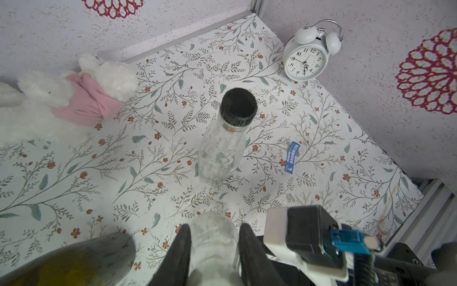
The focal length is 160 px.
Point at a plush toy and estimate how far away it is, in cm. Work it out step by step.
Location: (70, 100)
Edges: (67, 72), (69, 143)
Apparent size = sqrt((69 - 67)^2 + (143 - 72)^2) = 71 px
Real size: about 13.6 cm
Depth = focal length * real size / apparent size = 160 * 13.6 / 71 = 30.6 cm
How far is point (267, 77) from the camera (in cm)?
45.8
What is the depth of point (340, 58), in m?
0.47
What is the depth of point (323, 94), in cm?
45.8
